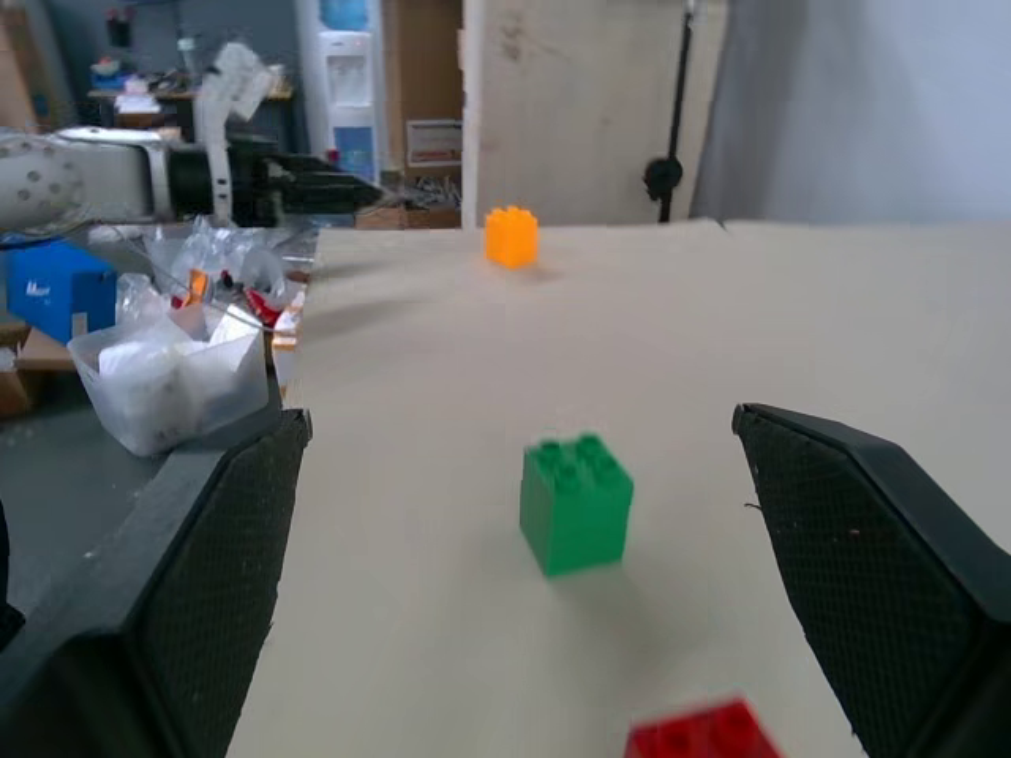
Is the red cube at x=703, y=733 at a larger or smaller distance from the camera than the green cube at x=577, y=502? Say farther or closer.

closer

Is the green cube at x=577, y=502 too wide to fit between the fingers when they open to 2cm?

yes

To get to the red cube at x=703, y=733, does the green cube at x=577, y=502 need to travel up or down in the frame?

down

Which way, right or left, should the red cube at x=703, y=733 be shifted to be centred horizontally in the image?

left

